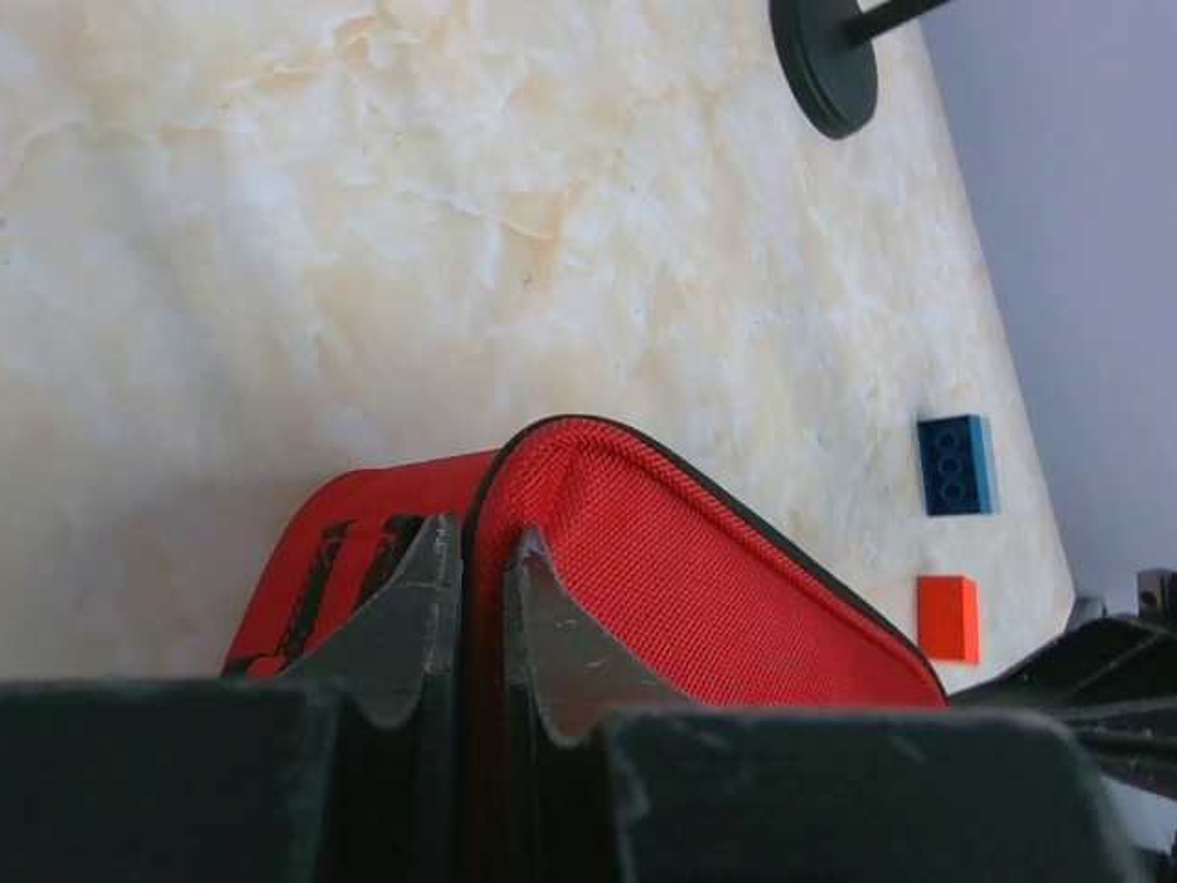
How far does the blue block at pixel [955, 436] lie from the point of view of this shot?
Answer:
It's roughly 19.9 inches from the lens.
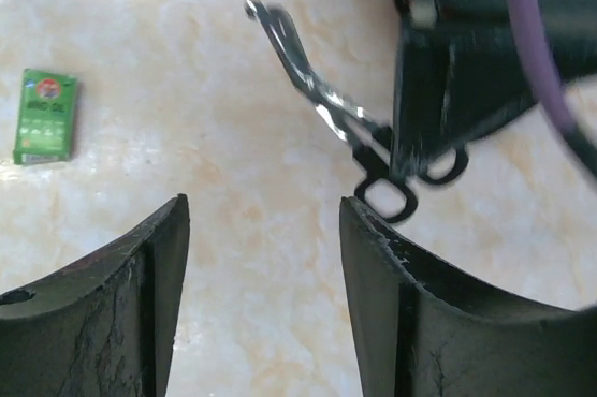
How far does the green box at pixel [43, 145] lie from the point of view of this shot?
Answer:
It's roughly 12.6 inches from the lens.
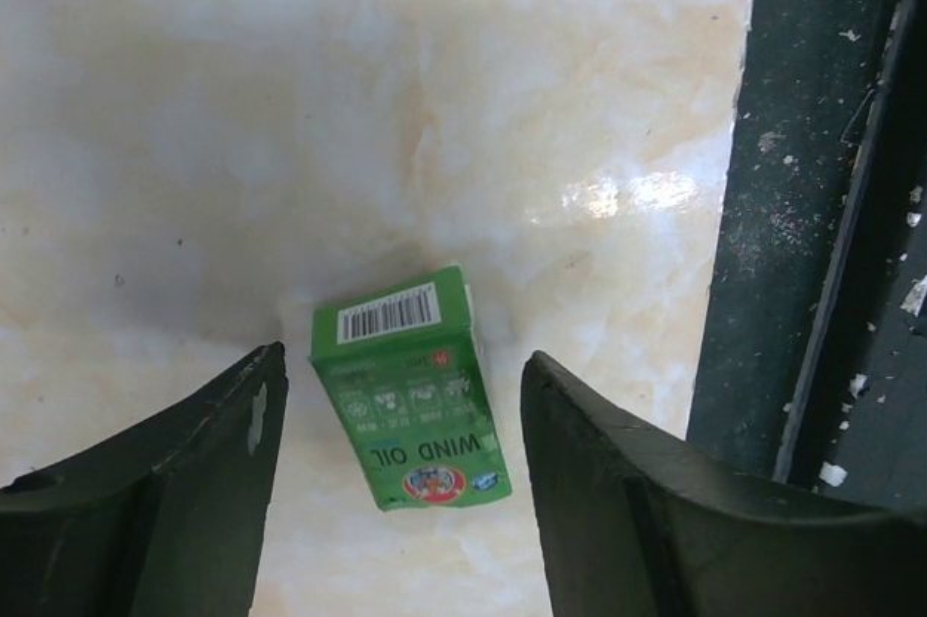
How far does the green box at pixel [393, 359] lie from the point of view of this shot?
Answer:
It's roughly 5.3 inches from the lens.
